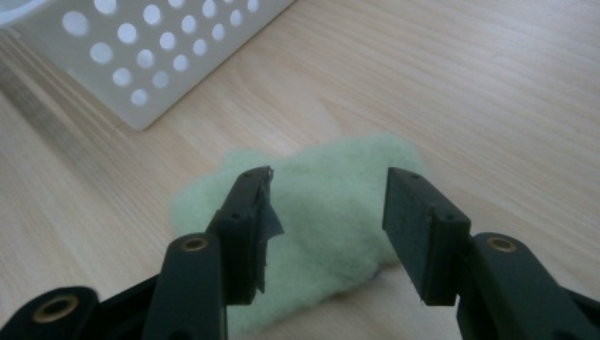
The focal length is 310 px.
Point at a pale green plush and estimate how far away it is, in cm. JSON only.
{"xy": [319, 227], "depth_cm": 13.8}
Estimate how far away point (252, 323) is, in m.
0.127
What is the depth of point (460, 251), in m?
0.069
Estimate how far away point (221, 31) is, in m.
0.183
